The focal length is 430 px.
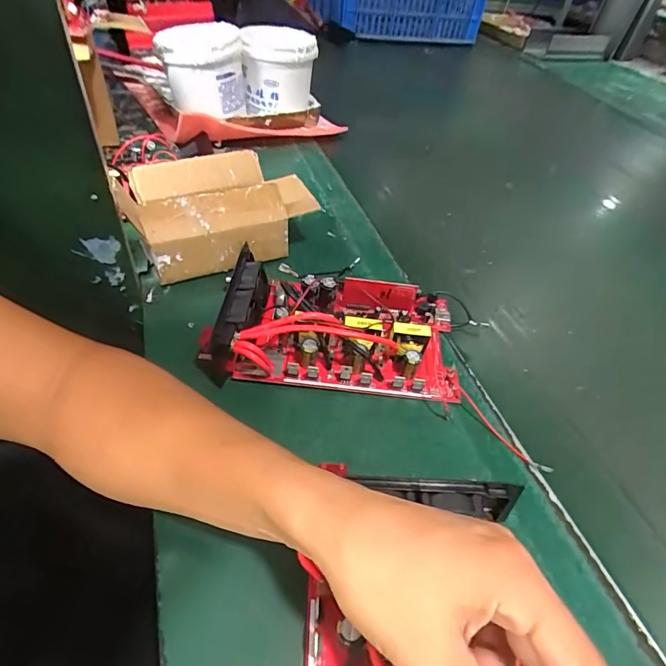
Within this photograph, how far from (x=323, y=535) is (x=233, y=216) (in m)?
0.344

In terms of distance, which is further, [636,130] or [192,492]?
[636,130]

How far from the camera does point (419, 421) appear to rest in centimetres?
36.1

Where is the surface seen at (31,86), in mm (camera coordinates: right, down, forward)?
(-179, -147, 257)

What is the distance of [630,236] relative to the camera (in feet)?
3.916

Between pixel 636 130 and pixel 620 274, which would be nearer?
pixel 636 130

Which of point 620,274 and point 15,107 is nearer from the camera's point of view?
point 15,107

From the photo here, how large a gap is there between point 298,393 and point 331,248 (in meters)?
0.222

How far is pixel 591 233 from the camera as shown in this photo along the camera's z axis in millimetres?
1327

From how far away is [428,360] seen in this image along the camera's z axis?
408 mm

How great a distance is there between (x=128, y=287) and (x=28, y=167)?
0.399 feet

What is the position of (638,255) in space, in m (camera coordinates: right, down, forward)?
(0.862, -0.217, 1.219)

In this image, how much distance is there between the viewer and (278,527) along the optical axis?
20.5cm

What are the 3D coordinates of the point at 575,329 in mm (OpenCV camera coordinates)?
(887, -12, 1580)

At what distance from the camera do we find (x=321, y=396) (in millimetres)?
375

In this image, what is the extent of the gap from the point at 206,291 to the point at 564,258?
57.21 inches

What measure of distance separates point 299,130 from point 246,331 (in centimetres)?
49.8

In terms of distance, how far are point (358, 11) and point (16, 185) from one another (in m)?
1.098

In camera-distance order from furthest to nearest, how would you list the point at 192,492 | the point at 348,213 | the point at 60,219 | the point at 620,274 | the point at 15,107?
the point at 620,274 > the point at 348,213 > the point at 60,219 > the point at 15,107 > the point at 192,492

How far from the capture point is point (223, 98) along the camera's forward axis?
63.0 cm

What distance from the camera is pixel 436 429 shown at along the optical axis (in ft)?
1.166

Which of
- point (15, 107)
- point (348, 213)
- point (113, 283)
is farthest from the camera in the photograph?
point (348, 213)

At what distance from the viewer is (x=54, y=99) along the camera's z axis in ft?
0.863
